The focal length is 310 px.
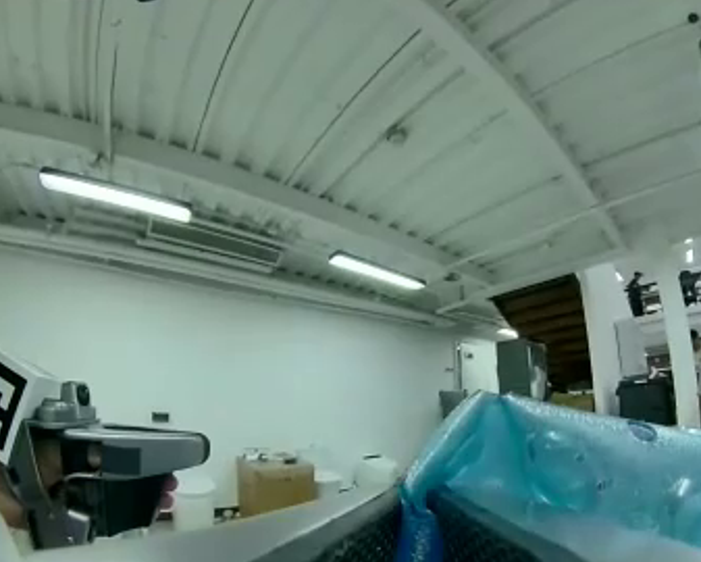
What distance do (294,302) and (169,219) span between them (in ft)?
5.92

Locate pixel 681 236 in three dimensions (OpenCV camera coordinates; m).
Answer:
(3.035, -0.578, 1.976)

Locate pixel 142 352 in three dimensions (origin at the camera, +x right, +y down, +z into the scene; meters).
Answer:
(-2.139, 0.648, 3.014)

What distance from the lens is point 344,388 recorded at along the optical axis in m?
4.02

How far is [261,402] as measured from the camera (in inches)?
135.71

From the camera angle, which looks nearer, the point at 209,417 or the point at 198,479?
the point at 198,479

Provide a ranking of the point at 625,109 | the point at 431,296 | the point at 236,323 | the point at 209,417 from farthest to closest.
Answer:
the point at 431,296 → the point at 236,323 → the point at 209,417 → the point at 625,109

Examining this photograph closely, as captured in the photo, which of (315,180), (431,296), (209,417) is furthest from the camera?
(431,296)

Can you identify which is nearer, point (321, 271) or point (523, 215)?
point (523, 215)

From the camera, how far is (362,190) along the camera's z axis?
2.57m

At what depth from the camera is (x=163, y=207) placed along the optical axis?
2.27 m

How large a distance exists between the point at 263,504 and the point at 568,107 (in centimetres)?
385.7

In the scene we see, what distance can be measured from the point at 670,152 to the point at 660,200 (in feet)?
2.19

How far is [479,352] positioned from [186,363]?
4.55m

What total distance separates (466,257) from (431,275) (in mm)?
497

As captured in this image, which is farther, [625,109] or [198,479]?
[198,479]

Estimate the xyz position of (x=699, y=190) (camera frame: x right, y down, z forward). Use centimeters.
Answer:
(290.9, -96.3, 168.6)

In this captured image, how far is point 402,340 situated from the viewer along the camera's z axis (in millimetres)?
4745

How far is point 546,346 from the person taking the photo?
12.530 feet

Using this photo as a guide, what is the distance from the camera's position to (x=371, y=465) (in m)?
3.46

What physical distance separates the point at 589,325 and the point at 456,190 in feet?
7.28

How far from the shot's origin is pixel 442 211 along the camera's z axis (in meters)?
2.71

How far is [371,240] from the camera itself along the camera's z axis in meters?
2.88
